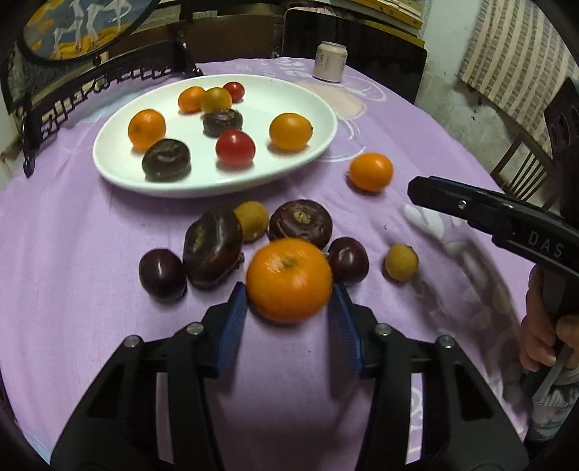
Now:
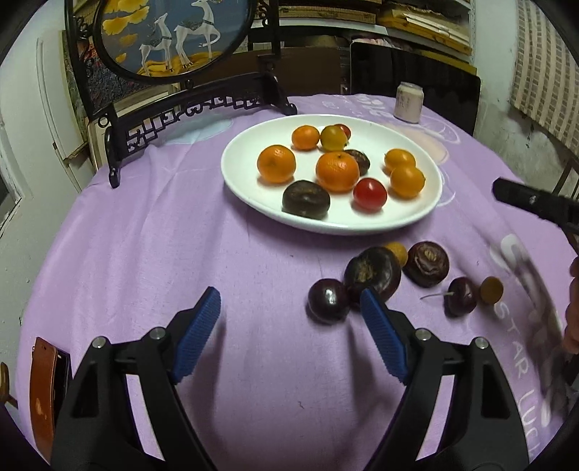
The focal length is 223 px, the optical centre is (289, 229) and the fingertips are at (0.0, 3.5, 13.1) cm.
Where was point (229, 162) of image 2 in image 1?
[107, 133]
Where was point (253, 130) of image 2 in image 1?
[143, 99]
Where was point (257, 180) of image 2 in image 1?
[132, 148]
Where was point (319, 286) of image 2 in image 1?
[148, 258]
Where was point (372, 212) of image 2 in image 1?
[238, 169]
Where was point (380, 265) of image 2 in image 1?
[213, 230]
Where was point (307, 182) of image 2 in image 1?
[167, 141]
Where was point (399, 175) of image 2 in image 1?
[278, 126]
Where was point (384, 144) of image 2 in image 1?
[283, 99]
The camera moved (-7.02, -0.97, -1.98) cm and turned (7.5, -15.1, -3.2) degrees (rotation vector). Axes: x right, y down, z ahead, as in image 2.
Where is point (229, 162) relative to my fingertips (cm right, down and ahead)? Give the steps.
Match in image 1: (107, 133)
Lens distortion: too large to triangulate
Depth by eye ≈ 23.0 cm
Right of the camera ≈ -6.6 cm
Down from the camera ≈ -7.3 cm
From the fingertips = (right, down, depth) - fingertips = (-6.6, -7.3, 23.0) - (0.0, 3.5, 13.1) = (-6.6, -10.8, 9.9) cm
If I closed now, would that point be between the fingertips? no
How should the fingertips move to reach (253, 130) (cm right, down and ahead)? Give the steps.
Match in image 1: (143, 99)
Lens distortion: too large to triangulate
Depth by eye ≈ 28.5 cm
Right of the camera ≈ -5.1 cm
Down from the camera ≈ -13.7 cm
From the fingertips = (right, down, depth) - fingertips = (-5.1, -13.7, 28.5) - (0.0, 3.5, 13.1) = (-5.1, -17.2, 15.4) cm
If I closed now, would that point be between the fingertips? no
